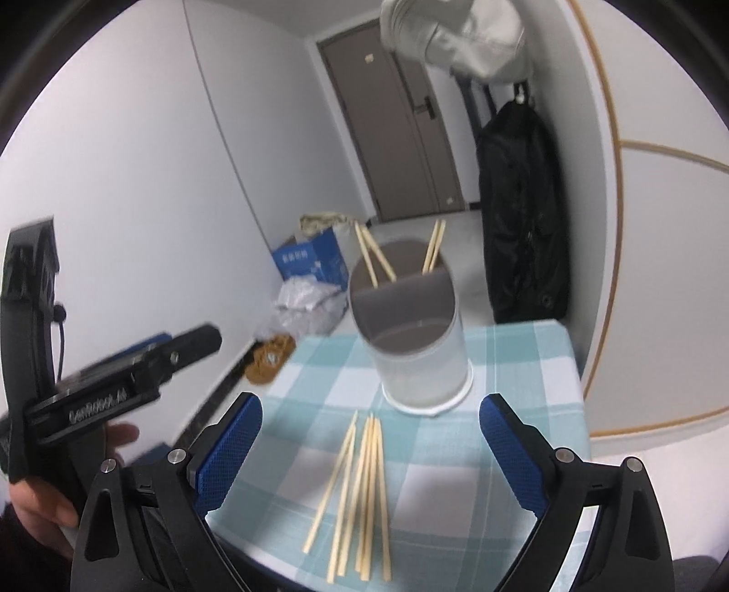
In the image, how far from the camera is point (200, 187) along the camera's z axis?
1.001 metres

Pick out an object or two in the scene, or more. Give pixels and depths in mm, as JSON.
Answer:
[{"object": "grey divided holder", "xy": [410, 337], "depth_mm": 273}]

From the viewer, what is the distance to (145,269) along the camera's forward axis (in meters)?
0.796

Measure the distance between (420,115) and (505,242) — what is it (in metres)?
2.138

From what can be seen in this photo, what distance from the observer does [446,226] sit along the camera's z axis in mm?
2074

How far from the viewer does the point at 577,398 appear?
0.242 metres

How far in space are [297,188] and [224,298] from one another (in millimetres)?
919

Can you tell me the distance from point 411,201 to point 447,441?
2.473 m

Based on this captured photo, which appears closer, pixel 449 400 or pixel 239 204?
pixel 449 400

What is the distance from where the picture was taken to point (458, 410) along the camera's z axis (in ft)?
0.973

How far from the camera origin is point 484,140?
1.270 ft

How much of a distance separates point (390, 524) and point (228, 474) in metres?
0.202

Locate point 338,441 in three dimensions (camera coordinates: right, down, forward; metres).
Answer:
(-0.043, 0.148, 0.310)

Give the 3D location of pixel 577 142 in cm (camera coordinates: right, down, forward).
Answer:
(26.0, -22.3, 23.4)

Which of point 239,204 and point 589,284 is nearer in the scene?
point 589,284

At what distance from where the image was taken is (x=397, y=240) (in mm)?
305

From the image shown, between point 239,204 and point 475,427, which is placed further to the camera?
point 239,204

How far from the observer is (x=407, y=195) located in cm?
239.1
